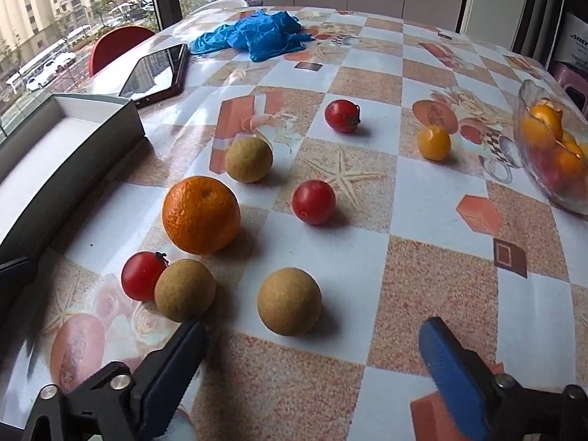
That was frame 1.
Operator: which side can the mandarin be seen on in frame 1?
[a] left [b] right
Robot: a
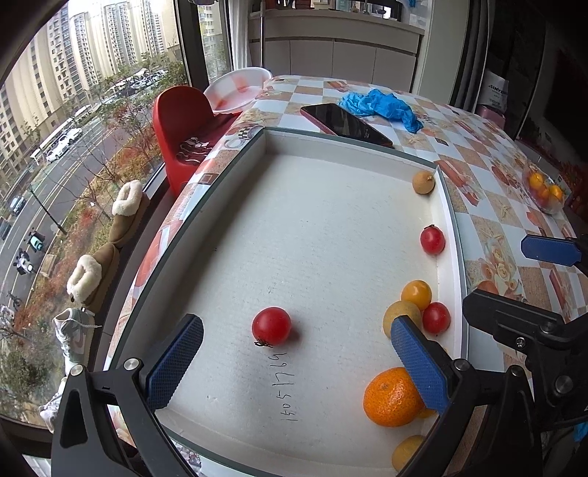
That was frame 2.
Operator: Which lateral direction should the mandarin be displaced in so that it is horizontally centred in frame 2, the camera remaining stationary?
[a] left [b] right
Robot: a
